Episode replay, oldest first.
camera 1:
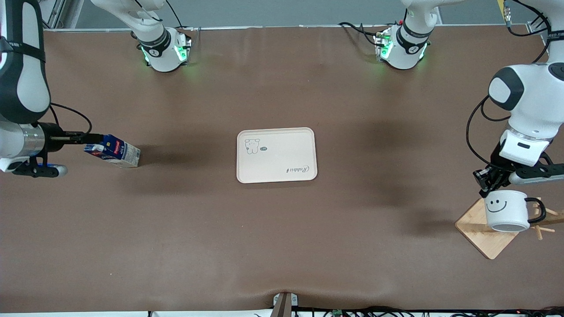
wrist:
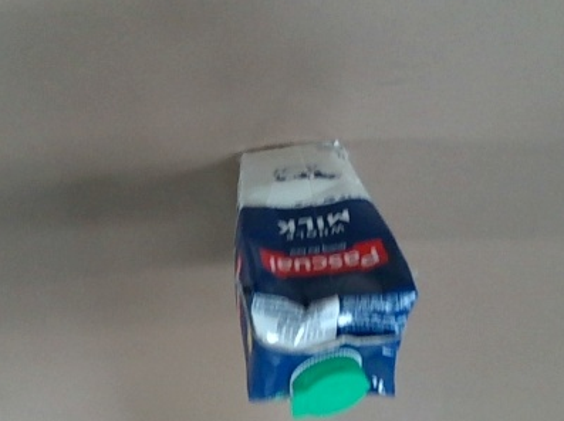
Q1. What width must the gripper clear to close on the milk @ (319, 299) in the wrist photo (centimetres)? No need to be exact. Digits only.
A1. 7

